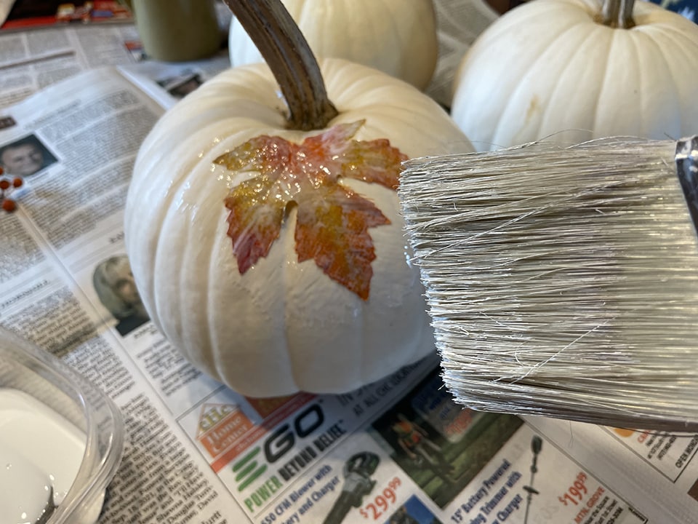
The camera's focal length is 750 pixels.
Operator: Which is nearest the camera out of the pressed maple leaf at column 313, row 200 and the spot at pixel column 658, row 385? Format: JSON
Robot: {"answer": "spot at pixel column 658, row 385"}
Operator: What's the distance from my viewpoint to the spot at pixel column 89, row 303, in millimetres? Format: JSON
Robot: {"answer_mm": 389}
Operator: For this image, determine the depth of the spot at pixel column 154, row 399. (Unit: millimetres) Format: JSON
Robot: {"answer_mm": 348}
